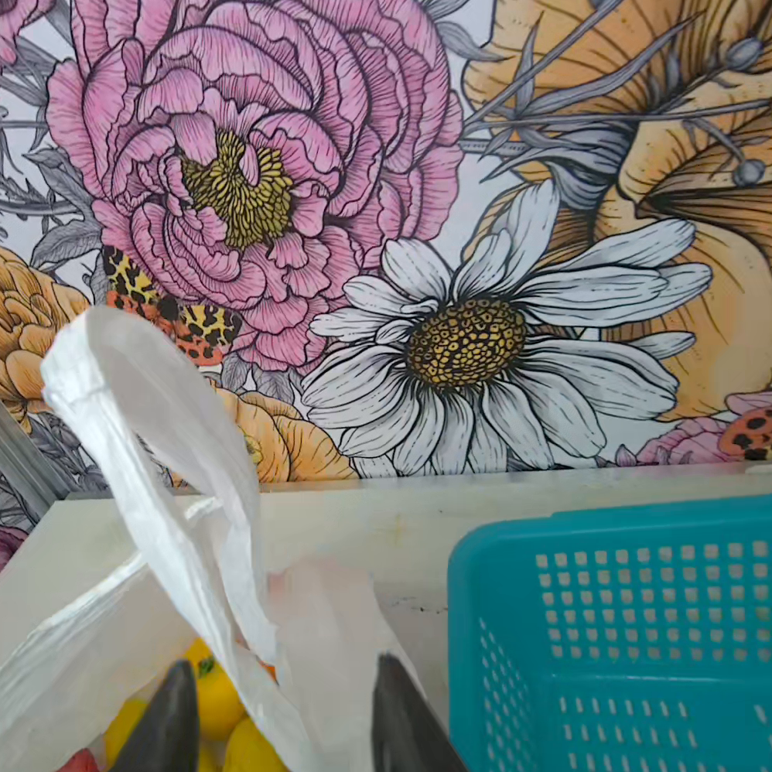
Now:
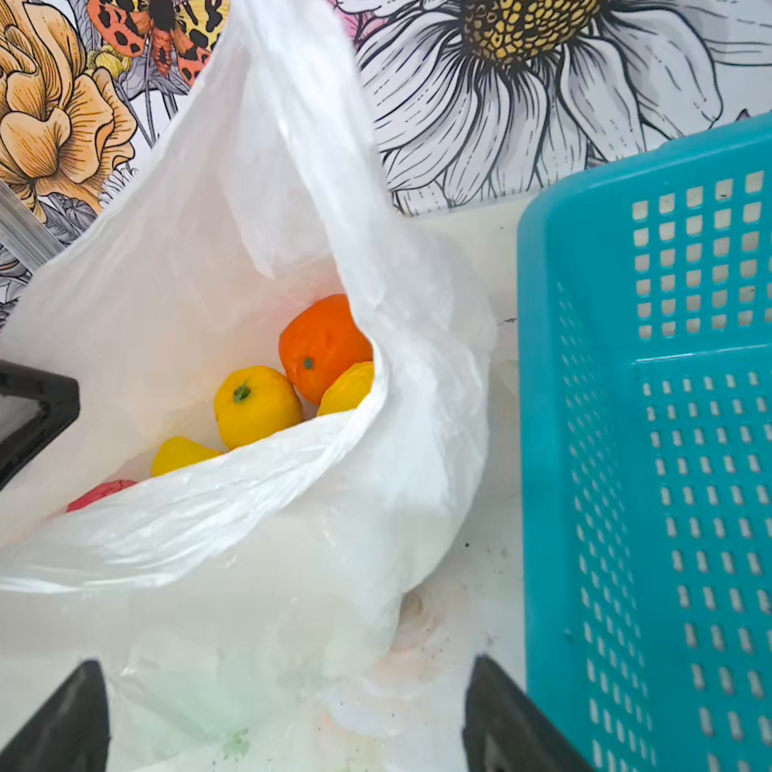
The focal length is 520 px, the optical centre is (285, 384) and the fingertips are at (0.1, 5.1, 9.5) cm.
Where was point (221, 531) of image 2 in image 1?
out of view
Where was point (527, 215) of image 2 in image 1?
[455, 550]
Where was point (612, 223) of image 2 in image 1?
[521, 566]
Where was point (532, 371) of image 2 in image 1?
[459, 690]
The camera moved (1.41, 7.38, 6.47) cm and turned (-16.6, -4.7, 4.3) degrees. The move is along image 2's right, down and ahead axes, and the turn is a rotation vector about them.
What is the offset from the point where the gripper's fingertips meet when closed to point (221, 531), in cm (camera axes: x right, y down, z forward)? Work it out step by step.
In image 1: out of view, so can't triangulate
Depth ≈ 17.7 cm
Right of the camera ≈ -2.2 cm
Down from the camera ≈ 4.6 cm
Offset = (right, down, depth) − fingertips = (-2.2, 4.6, 17.7) − (0.1, 5.1, 9.5) = (-2.3, -0.5, 8.2) cm
Between the fingers? no
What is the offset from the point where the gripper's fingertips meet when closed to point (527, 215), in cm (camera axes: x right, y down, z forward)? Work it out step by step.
In image 1: (455, 550)
Lens distortion: small, but non-square pixels can throw off triangulation
Depth ≈ 26.6 cm
Right of the camera ≈ 12.4 cm
Down from the camera ≈ -8.1 cm
Offset = (right, down, depth) − fingertips = (12.4, -8.1, 26.6) − (0.1, 5.1, 9.5) = (12.3, -13.2, 17.1) cm
Between the fingers? no
